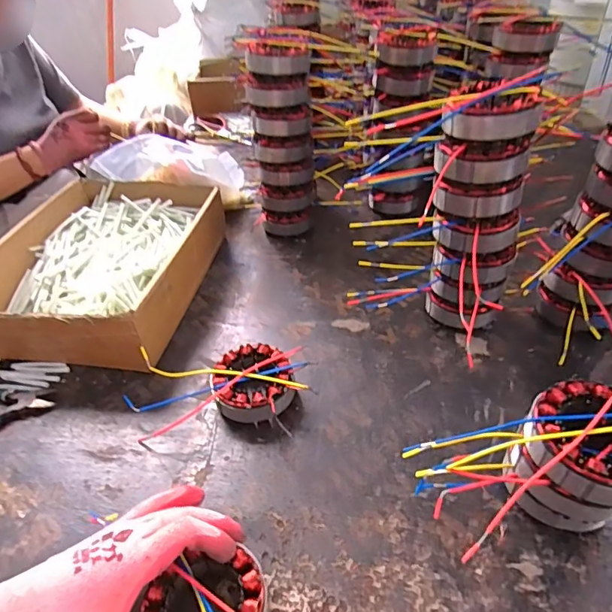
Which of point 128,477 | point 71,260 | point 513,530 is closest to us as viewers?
point 513,530

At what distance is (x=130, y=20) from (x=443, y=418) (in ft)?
6.10

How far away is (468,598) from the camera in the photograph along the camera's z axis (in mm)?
349

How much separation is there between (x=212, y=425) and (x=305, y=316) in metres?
0.19

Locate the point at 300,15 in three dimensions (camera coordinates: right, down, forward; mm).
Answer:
(-11, -552, 881)

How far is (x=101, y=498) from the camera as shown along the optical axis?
423mm

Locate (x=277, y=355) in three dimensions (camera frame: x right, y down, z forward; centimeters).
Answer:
(-3.1, 5.4, 50.4)

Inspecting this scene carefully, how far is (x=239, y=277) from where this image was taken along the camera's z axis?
67.7cm

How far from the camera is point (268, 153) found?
67.8cm

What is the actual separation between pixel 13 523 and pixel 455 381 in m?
0.45

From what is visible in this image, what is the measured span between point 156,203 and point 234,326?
26.5 cm

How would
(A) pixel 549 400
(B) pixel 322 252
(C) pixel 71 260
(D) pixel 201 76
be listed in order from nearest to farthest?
(A) pixel 549 400
(C) pixel 71 260
(B) pixel 322 252
(D) pixel 201 76

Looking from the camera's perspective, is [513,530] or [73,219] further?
[73,219]

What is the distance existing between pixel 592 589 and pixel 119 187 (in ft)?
2.48

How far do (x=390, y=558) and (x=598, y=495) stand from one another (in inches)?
6.40

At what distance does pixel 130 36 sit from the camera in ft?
4.69

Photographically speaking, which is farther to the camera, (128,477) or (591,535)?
(128,477)

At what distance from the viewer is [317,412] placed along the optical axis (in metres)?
0.48

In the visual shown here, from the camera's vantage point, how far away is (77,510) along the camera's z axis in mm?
415

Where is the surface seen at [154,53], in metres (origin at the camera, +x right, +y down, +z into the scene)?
(-0.455, -0.758, 1.392)

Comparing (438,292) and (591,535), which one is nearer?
(591,535)

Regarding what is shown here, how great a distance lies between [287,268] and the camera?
69.0 cm

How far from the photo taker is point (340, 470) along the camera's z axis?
435mm
